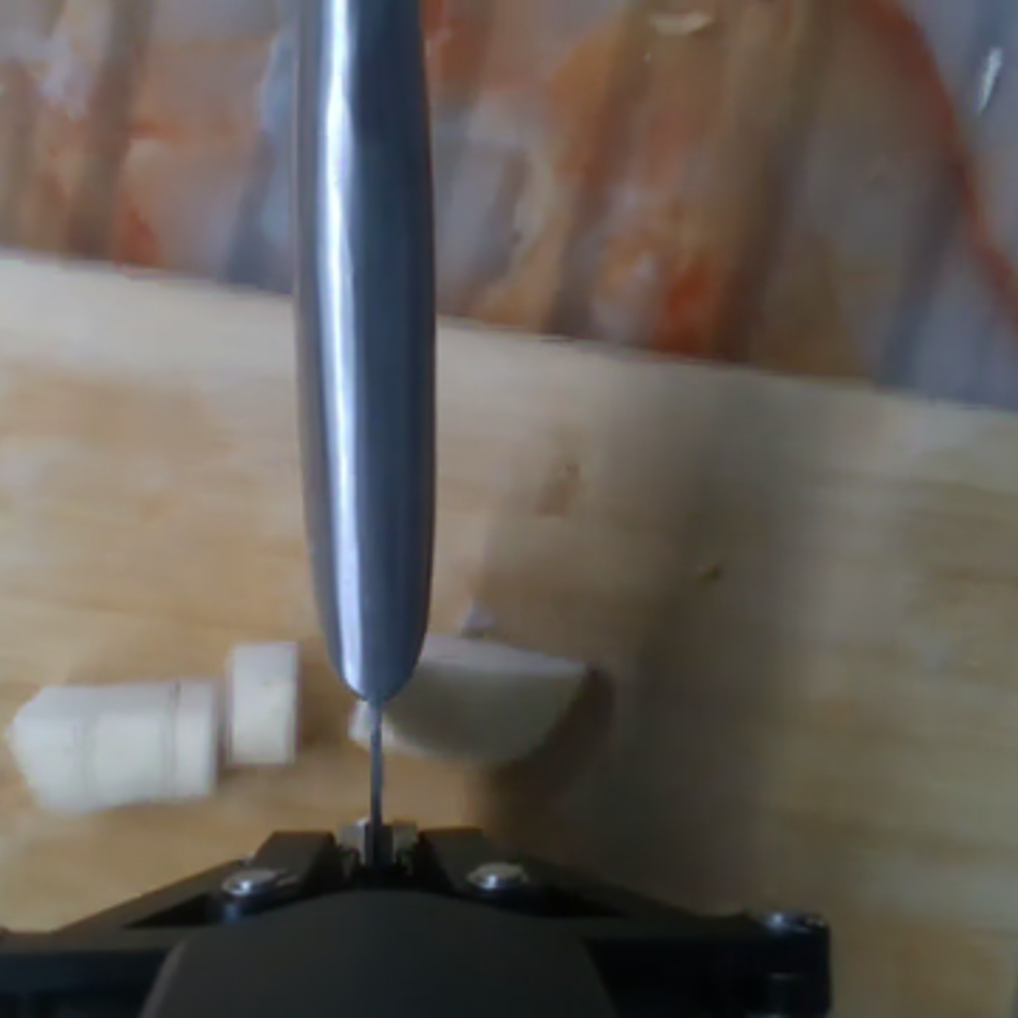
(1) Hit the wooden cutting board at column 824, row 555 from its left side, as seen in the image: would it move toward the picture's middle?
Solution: no
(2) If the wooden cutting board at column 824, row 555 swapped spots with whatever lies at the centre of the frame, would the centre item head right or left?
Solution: right
